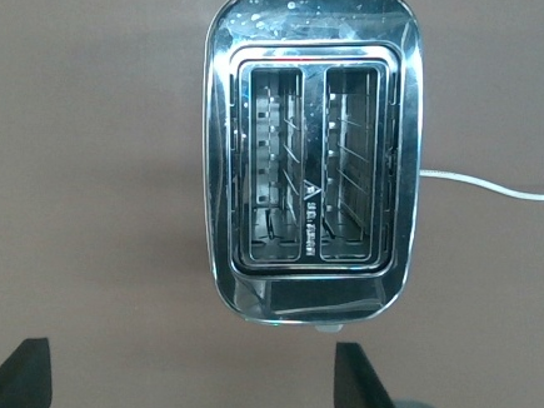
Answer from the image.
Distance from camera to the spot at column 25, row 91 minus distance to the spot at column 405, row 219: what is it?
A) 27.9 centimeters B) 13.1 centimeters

B

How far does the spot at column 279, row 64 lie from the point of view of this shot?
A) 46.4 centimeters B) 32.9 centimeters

B

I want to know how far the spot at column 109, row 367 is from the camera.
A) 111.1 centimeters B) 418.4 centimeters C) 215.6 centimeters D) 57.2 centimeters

D

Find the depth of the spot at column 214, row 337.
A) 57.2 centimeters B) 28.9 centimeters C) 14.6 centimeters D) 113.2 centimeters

A

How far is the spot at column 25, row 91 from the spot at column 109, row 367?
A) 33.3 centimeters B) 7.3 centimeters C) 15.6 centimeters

A

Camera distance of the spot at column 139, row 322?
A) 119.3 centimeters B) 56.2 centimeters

B

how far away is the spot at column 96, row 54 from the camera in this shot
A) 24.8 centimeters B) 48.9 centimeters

B

